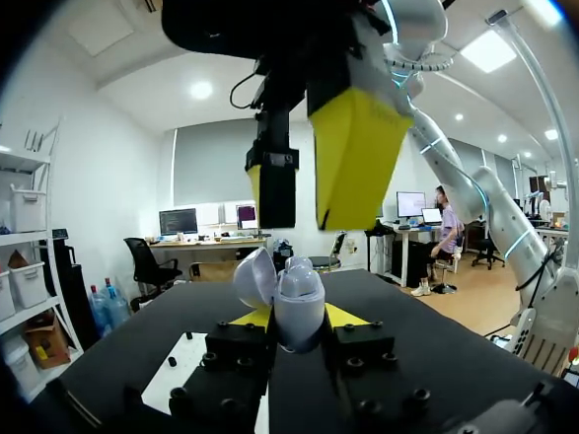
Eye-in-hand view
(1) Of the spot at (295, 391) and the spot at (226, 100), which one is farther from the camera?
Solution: The spot at (226, 100), by depth.
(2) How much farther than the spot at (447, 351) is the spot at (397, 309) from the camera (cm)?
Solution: The spot at (397, 309) is farther by 18 cm.
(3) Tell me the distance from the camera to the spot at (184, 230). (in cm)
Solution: Somewhere near 251 cm.
